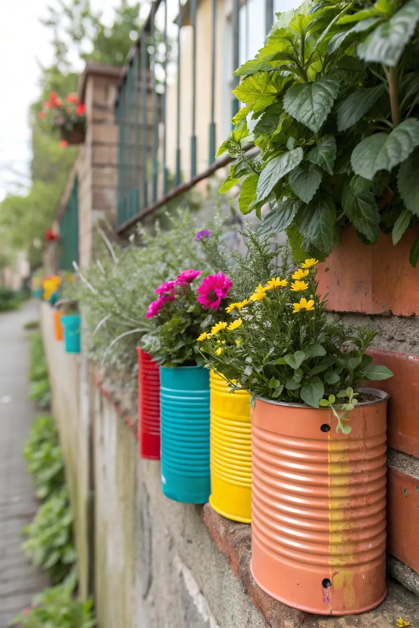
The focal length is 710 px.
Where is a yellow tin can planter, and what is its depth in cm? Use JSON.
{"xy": [230, 451], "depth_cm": 51.2}
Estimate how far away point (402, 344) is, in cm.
44.8
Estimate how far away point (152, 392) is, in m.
0.684
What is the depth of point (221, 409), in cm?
51.7
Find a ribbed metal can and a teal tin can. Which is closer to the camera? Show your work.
Ribbed metal can: pixel (320, 505), depth ~ 41.2 cm
Teal tin can: pixel (185, 434), depth ~ 58.2 cm
Compare the depths: 41.2 < 58.2
Answer: ribbed metal can
